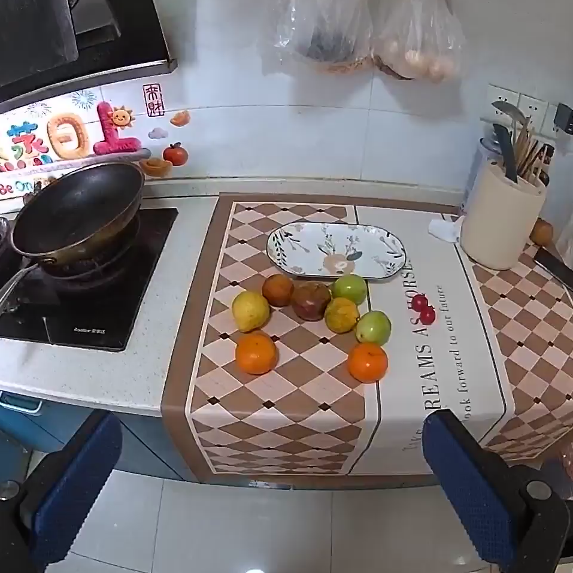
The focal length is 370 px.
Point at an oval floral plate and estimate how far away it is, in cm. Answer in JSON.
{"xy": [322, 250], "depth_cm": 73.1}
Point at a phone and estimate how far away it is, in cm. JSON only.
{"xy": [552, 263], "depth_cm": 70.0}
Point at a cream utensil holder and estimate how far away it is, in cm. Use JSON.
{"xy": [502, 212], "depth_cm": 60.6}
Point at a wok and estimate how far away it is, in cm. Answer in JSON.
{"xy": [76, 217], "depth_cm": 73.7}
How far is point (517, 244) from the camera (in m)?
0.641
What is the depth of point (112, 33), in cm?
49.4
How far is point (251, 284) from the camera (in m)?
0.687
